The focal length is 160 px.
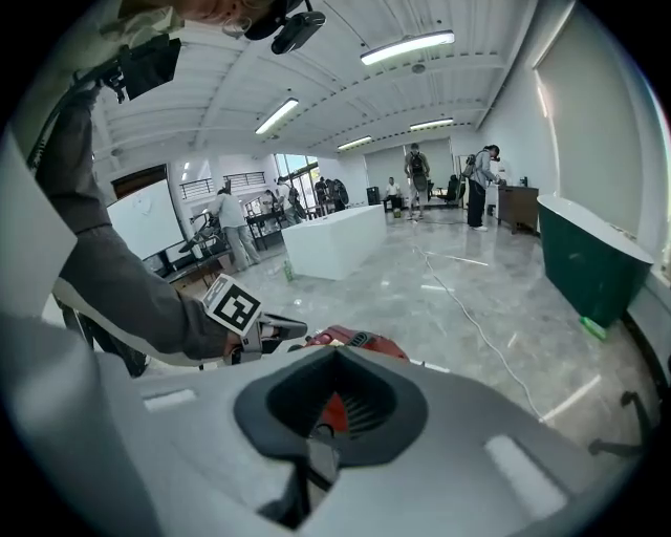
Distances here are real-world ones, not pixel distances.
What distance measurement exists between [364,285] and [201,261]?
3.577 m

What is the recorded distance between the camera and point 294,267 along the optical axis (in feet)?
6.266

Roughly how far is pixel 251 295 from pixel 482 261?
75.54 inches

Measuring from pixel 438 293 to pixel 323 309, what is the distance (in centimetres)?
87.8

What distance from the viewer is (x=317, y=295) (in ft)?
4.547

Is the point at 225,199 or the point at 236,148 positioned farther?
the point at 236,148

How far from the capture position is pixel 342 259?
150.4 centimetres

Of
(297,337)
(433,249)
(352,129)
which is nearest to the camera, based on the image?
(297,337)

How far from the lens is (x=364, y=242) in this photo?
6.061 feet

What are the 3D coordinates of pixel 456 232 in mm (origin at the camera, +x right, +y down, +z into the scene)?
(1980, -583, 2243)

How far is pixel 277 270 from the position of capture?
2217 millimetres

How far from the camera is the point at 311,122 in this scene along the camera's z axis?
10.006 ft

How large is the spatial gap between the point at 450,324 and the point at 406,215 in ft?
14.012

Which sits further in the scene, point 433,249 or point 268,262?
point 268,262

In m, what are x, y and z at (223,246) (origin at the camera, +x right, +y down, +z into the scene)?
(-2.774, -0.495, 3.359)

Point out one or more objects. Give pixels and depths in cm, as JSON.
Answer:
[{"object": "vacuum", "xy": [349, 341], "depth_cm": 30.5}]

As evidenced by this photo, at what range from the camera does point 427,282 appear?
3.954 feet

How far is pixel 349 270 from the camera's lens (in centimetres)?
162.7
